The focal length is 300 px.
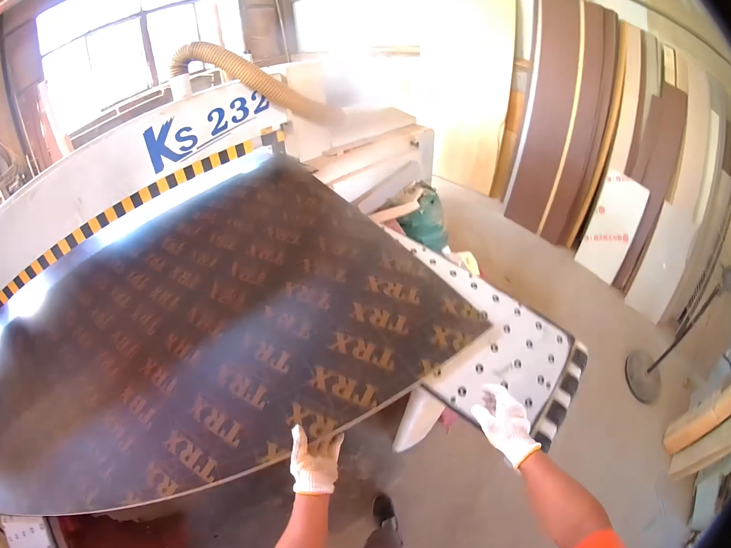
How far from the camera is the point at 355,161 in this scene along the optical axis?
1.695m

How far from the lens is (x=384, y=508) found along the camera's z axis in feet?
3.409

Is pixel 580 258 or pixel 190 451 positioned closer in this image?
pixel 190 451

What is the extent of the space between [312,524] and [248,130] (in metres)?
1.587

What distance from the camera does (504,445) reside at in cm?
41.6

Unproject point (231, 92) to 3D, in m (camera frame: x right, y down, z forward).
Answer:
(-0.621, -0.874, 1.126)

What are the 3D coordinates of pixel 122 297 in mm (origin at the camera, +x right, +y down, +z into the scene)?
(-833, 87, 772)

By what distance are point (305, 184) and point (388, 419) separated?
1.178 meters

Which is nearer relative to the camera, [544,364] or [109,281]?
[544,364]

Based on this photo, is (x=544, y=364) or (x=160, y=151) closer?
(x=544, y=364)

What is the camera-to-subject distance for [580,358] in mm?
654

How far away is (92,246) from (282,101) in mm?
1216

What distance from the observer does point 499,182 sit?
2.978m

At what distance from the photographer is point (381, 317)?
761mm

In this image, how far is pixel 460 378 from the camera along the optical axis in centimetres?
63.9

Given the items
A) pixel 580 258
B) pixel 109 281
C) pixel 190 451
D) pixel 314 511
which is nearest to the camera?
pixel 314 511

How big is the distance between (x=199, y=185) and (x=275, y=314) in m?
0.968

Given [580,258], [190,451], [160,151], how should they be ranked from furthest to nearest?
[580,258]
[160,151]
[190,451]

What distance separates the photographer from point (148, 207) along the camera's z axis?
3.731ft

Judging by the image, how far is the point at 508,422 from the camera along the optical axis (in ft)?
1.398

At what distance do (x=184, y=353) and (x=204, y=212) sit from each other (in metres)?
0.783

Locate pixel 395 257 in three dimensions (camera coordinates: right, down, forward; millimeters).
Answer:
(93, -49, 919)

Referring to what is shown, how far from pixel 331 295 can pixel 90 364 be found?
0.818m
